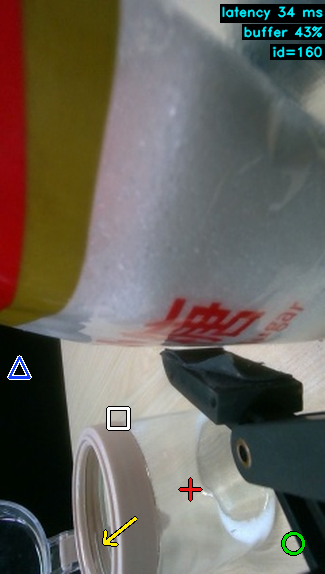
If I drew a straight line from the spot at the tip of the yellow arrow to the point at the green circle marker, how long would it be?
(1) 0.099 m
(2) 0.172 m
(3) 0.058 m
1
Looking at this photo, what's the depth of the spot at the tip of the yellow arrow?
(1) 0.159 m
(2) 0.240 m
1
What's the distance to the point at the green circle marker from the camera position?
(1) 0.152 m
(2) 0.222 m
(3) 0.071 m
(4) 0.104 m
1
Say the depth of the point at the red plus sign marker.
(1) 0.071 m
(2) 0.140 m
2
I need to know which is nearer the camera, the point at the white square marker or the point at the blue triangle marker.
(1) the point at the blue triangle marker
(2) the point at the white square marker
2
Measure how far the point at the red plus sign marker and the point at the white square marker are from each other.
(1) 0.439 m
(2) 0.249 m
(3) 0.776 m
2
